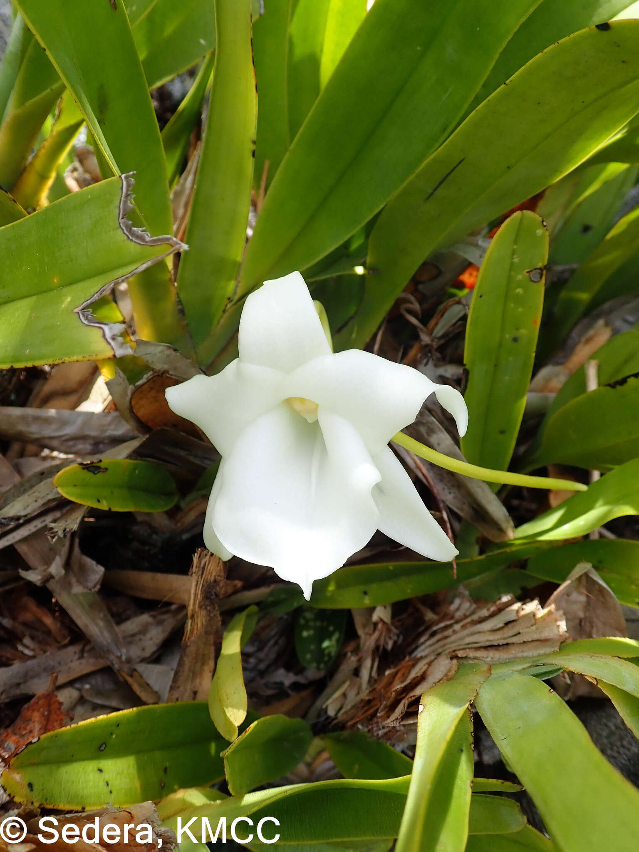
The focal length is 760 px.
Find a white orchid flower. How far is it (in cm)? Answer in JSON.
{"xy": [309, 444], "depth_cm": 23.3}
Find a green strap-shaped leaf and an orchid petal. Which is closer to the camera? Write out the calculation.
Green strap-shaped leaf: pixel (338, 811), depth: about 24.6 cm
Orchid petal: pixel (297, 496), depth: about 22.1 cm
Compare the depths: 22.1 < 24.6
Closer: orchid petal
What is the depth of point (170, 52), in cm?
32.0
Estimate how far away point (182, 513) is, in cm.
32.8
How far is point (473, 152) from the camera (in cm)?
27.3
